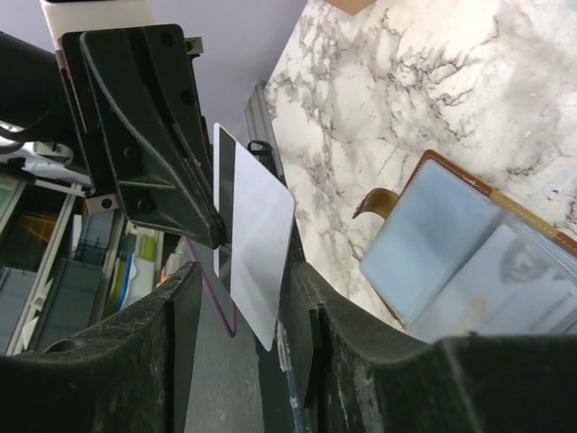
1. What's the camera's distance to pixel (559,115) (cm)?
21.1
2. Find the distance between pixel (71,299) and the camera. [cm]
193.5
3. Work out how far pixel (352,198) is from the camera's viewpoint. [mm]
362
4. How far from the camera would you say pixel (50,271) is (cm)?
206.5
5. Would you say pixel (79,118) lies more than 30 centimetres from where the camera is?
No.
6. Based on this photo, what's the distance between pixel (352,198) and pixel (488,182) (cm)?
13.6
